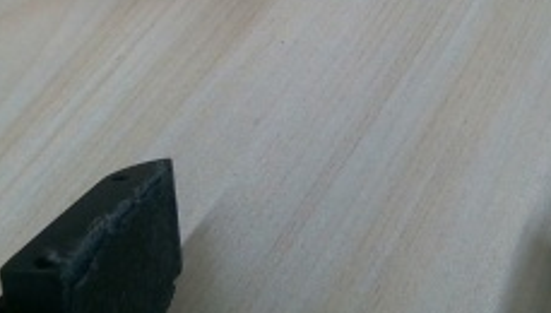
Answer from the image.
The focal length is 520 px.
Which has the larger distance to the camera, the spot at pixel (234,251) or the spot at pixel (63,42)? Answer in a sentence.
Looking at the spot at pixel (234,251) and the spot at pixel (63,42), the one further back is the spot at pixel (63,42).
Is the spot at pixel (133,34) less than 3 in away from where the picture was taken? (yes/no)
No.
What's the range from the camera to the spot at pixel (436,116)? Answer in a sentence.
The depth of the spot at pixel (436,116) is 4.6 in.
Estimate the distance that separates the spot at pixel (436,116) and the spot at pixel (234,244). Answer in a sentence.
The distance from the spot at pixel (436,116) to the spot at pixel (234,244) is 2.1 in.
